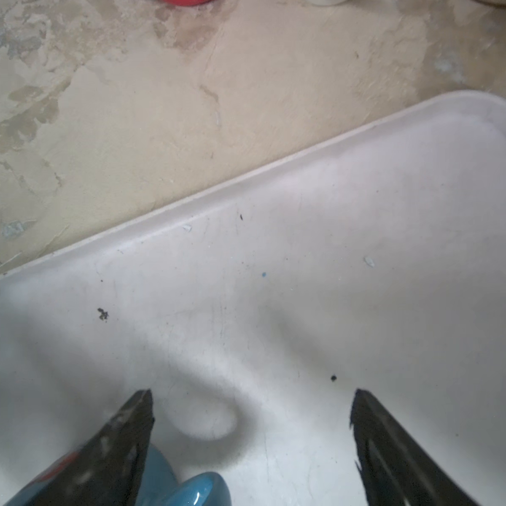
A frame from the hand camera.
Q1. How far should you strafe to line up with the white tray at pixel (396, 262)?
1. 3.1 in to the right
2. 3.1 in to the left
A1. 1

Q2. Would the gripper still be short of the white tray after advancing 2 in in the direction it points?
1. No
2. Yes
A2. 2

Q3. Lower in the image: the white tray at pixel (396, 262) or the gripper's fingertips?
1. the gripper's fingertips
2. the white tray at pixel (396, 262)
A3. 1

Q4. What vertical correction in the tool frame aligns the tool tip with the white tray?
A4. 0.5 in up

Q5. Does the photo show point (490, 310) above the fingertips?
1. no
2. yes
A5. 2

